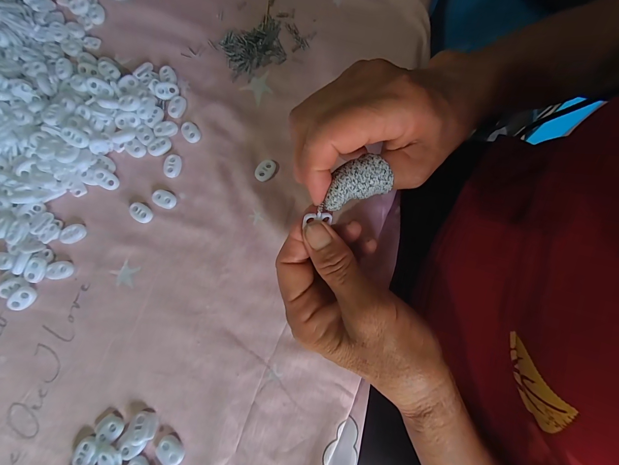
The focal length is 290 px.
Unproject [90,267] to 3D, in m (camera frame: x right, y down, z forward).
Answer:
(-0.196, 0.032, 0.260)

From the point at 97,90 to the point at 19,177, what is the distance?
0.346ft

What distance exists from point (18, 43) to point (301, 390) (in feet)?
1.382

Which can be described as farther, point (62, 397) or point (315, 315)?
point (62, 397)

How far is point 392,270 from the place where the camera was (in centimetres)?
26.5

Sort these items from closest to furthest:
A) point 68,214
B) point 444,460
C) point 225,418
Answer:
point 444,460
point 225,418
point 68,214

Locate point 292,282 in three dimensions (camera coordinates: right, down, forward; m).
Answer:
(-0.011, 0.031, 0.177)

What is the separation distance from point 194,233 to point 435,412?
0.226 meters

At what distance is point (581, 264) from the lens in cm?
15.9

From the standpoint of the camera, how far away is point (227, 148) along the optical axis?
0.278 meters

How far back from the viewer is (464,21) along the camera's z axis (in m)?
0.384

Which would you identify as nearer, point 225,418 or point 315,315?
point 315,315

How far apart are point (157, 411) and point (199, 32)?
363mm

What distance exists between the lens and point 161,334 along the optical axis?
0.814 ft

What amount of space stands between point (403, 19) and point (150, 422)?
0.442 meters

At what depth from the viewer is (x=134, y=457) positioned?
8.88 inches

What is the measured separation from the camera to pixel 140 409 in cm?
23.6

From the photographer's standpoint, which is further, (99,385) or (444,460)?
(99,385)

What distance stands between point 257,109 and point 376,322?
0.236m

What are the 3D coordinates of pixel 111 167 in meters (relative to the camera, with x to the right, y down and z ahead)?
(-0.188, -0.062, 0.275)

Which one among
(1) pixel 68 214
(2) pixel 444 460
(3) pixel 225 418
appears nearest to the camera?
(2) pixel 444 460

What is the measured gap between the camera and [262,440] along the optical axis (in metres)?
0.231

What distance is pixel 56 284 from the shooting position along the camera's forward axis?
255mm
